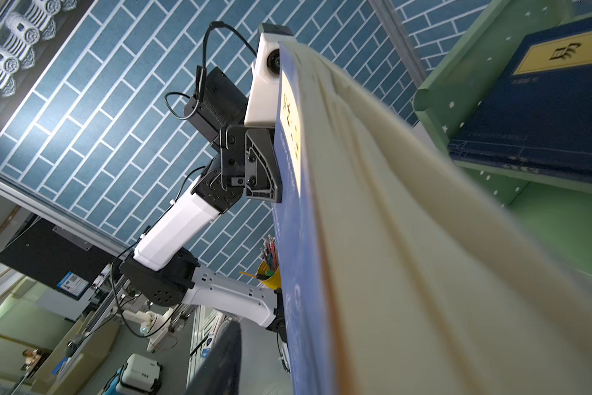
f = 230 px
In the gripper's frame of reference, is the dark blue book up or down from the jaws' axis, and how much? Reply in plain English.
A correction of 4.9 centimetres up.
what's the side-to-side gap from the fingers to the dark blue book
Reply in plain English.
21.8 centimetres right.
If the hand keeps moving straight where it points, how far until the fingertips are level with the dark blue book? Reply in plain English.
Approximately 14.0 centimetres.
